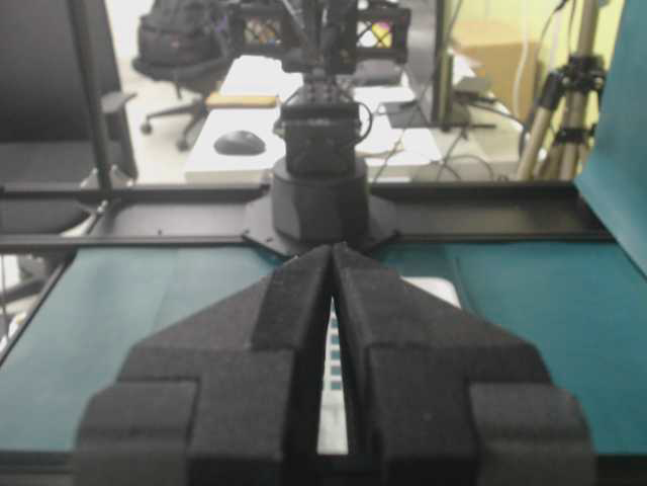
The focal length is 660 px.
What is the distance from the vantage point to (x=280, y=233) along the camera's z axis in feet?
2.62

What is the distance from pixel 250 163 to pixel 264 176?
0.189 feet

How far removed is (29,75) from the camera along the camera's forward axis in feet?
5.93

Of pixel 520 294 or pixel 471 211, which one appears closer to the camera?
pixel 520 294

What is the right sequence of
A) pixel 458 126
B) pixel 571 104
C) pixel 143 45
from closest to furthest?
1. pixel 571 104
2. pixel 458 126
3. pixel 143 45

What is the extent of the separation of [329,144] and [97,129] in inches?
13.26

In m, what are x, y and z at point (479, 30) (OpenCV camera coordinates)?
(0.654, -0.905, 2.683)

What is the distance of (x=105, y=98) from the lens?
63.89 inches

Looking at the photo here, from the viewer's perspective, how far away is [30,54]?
1785 millimetres

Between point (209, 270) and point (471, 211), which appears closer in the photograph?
point (209, 270)

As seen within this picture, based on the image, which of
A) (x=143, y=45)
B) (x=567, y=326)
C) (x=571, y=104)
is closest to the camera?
(x=567, y=326)

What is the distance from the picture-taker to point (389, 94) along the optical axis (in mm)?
1497

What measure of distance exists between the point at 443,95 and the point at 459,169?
0.16 m

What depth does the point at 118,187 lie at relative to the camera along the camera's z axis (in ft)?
3.05

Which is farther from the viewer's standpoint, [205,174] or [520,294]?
[205,174]

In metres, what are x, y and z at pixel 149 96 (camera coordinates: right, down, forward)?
(-0.892, -0.815, 3.437)

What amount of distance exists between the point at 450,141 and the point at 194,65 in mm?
2201

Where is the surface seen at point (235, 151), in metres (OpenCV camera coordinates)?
(-0.156, -0.187, 1.217)

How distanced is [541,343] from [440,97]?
2.263 ft

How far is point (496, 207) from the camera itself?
0.90m

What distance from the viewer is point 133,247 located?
808 millimetres

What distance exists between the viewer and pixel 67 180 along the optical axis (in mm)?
1607

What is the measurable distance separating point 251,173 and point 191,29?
7.286 feet
